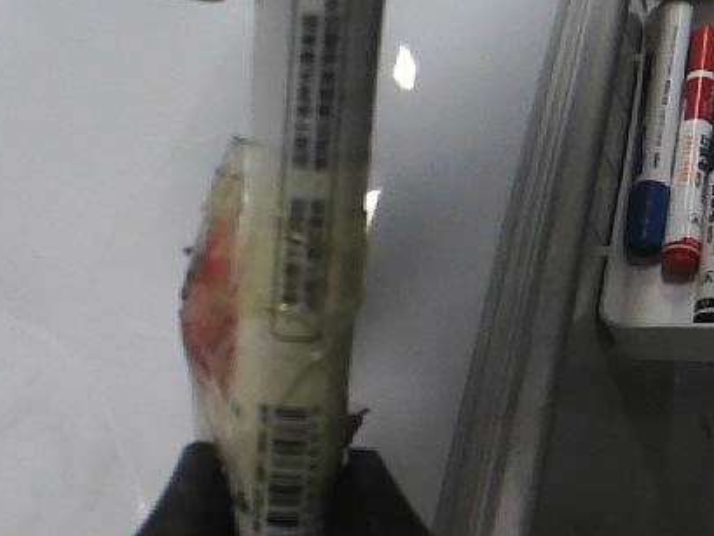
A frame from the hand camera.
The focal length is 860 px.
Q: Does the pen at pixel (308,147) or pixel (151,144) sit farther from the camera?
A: Pixel (151,144)
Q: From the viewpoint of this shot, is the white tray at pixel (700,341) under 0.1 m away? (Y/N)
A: N
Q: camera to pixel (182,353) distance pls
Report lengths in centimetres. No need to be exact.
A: 18 cm
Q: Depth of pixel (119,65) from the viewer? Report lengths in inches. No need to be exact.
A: 8 in
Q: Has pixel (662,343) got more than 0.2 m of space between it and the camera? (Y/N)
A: Y
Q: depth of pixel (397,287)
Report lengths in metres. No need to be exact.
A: 0.20 m
